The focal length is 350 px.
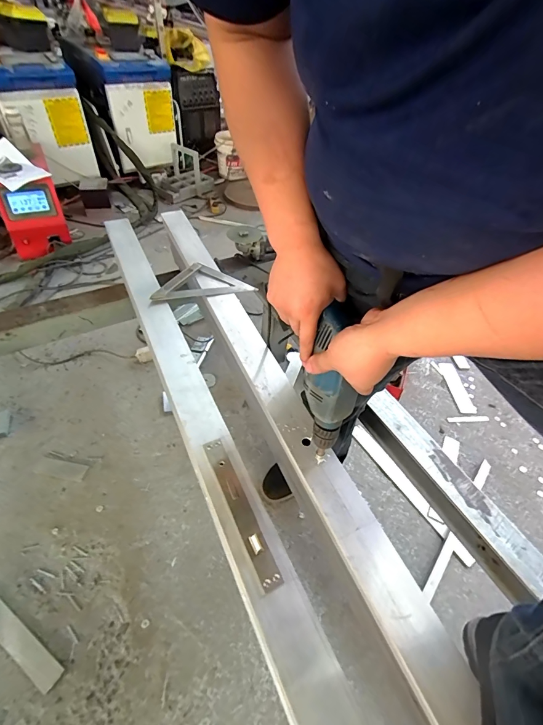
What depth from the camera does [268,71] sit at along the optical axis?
341 mm

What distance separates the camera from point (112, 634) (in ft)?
2.822

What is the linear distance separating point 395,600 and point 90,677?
77.5 centimetres

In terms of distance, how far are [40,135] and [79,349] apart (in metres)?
1.642

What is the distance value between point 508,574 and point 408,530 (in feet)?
1.228

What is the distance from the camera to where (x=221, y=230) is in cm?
225.3

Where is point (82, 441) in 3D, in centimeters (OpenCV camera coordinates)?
(-63.6, 26.6, 119.3)

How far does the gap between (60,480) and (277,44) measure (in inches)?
47.37

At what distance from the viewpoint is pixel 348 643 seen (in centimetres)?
83.7

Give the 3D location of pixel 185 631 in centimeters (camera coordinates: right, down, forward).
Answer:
(-20.7, 64.3, 84.7)

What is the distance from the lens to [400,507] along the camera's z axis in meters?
1.080

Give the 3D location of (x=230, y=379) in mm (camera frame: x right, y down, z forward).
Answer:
(-158, 65, 1364)

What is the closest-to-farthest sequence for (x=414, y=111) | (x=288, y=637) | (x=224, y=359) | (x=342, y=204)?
(x=414, y=111) < (x=342, y=204) < (x=288, y=637) < (x=224, y=359)

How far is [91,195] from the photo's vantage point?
235.0 cm

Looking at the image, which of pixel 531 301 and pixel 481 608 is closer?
pixel 531 301

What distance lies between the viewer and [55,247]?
6.358 feet

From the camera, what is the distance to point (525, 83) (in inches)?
5.73

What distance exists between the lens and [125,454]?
1.131m

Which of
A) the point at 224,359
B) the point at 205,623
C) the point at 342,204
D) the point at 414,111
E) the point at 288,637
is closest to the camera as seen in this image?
the point at 414,111

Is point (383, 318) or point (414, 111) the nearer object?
point (414, 111)

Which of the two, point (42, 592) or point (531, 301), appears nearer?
point (531, 301)

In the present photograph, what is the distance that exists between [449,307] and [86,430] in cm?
125.2

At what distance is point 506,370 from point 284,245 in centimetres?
26.9
